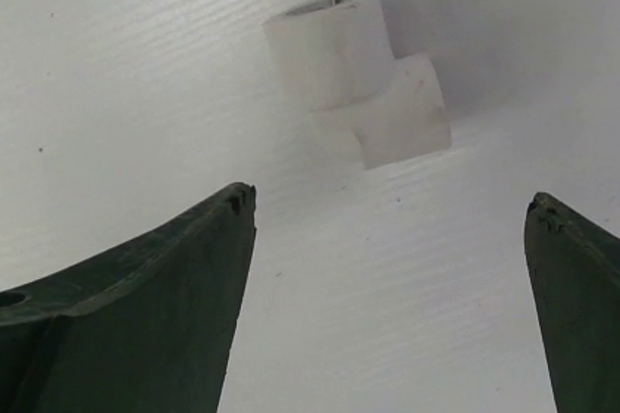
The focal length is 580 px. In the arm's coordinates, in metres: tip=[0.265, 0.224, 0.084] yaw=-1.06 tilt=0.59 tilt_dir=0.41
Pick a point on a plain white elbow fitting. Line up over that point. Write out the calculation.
Plain white elbow fitting: at (373, 105)
Where the gripper would land: (381, 150)
Offset right in the picture ≈ -0.002 m
Offset up in the picture ≈ 0.016 m
Picture right, in the arm's axes = (cos(yaw), sin(yaw)) = (cos(-1.06), sin(-1.06)) = (0.489, -0.872)
Picture up, in the arm's axes = (-sin(yaw), cos(yaw)) = (0.872, 0.489)
Move = offset right × picture right + offset up × picture up = -0.002 × (0.489, -0.872) + 0.016 × (0.872, 0.489) = (0.013, 0.010) m
Target = tip + move = (0.265, 0.224) + (0.013, 0.010) = (0.278, 0.234) m
Length of the move = √(0.013² + 0.010²) = 0.016 m
Lined up to begin with (within 0.02 m)? 0.016 < 0.02, so yes
